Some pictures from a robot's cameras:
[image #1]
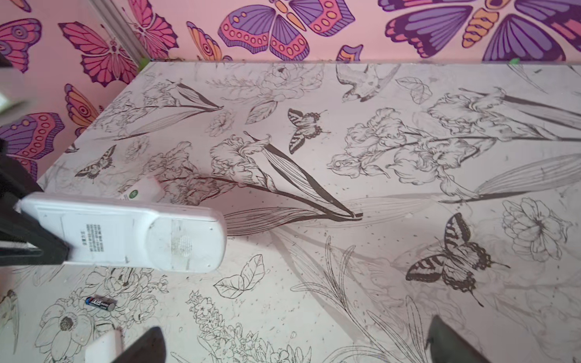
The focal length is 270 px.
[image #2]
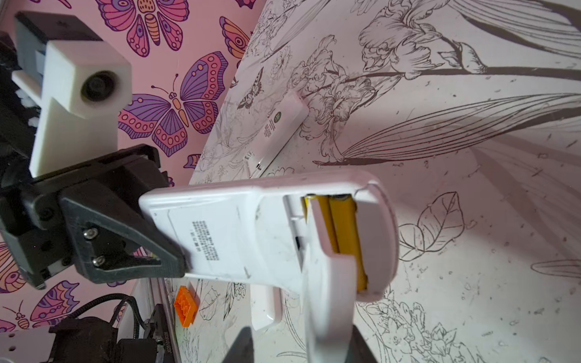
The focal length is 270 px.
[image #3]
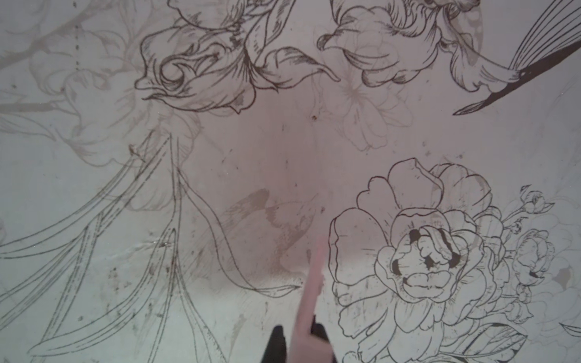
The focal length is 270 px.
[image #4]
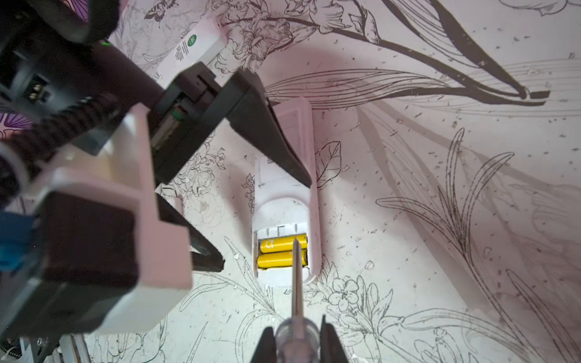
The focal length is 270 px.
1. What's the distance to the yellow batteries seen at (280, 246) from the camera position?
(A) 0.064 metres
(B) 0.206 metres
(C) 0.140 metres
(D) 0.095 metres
B
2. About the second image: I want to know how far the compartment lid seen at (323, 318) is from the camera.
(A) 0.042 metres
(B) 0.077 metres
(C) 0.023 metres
B
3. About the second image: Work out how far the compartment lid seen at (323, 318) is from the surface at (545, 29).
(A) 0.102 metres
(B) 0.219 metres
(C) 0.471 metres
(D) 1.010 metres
B
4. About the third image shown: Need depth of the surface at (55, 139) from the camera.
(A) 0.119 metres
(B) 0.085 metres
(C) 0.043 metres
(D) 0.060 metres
A
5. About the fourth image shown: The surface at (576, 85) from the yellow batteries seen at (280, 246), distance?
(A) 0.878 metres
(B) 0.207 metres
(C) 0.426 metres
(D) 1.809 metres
B
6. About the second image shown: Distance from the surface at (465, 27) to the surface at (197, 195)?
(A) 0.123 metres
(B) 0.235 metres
B
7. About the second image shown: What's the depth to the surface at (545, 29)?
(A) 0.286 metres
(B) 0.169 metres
B
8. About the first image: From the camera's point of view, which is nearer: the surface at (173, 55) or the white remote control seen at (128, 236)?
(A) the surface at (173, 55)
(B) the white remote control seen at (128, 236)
B
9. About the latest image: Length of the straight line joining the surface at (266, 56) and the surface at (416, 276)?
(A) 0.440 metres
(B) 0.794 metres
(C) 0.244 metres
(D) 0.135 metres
C
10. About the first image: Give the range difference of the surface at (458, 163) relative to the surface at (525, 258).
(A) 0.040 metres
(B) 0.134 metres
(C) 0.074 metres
C
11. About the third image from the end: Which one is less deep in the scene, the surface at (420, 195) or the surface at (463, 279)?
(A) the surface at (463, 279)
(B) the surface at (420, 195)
A
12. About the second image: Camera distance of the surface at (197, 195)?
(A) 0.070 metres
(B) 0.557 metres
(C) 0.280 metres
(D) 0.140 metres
D
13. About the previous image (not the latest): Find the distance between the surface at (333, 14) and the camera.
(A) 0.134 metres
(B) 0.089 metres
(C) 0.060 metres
A
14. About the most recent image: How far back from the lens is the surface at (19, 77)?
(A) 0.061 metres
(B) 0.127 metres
B
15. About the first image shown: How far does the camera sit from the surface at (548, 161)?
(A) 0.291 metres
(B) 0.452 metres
A
